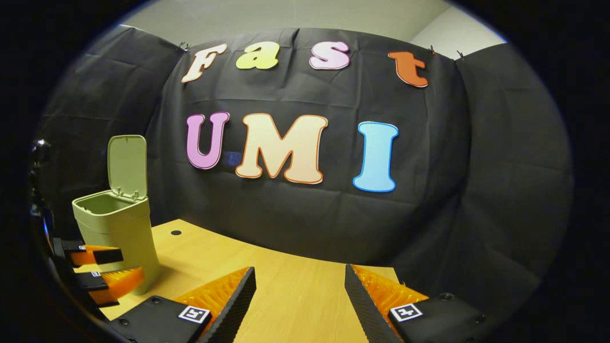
1. Estimate depth: the surface at (x=396, y=156).
63.5cm.
2. Which sits in front relative to the camera, the surface at (x=165, y=248) or the surface at (x=183, y=213)?
The surface at (x=165, y=248).
3. Find the depth of the surface at (x=312, y=225).
66.8cm.
4. How far away from the viewer does the surface at (x=349, y=182) sit?
65.5cm.
